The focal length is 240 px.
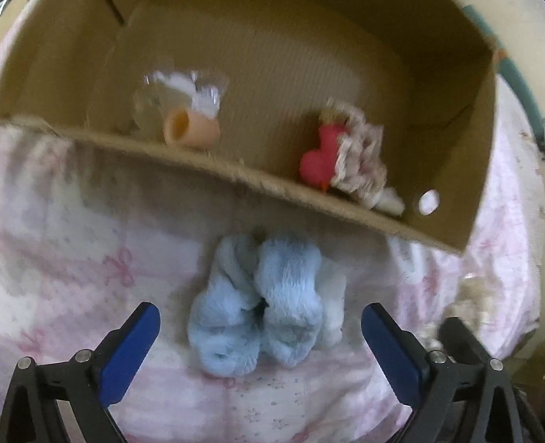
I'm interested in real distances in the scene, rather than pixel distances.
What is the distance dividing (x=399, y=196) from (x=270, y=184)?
0.16 m

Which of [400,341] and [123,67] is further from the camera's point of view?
[123,67]

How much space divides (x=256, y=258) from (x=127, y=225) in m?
0.08

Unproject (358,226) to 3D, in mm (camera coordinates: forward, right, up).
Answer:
(174, 64, -3)

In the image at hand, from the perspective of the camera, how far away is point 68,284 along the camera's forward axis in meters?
0.11

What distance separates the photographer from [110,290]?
119 millimetres

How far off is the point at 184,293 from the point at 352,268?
11.6 centimetres

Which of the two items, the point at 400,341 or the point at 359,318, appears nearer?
the point at 400,341

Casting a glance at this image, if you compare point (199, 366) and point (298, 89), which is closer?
point (199, 366)

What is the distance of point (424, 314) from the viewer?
186 mm

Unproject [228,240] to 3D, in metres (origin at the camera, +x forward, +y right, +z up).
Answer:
(0.136, -0.025, -0.010)

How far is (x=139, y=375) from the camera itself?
0.11 meters

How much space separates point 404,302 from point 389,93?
0.611 feet

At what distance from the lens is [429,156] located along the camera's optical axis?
172 mm

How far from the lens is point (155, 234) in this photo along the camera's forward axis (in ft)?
0.43

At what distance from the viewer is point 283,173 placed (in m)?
0.17

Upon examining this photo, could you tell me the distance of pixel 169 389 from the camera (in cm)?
11.3

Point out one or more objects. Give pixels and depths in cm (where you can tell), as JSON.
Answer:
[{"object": "box", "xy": [224, 169], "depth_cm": 7.8}, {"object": "quilt", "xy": [65, 248], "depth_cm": 10.9}, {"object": "frilly scrunchie", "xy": [363, 161]}, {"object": "peach tube", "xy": [190, 127], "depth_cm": 11.0}]
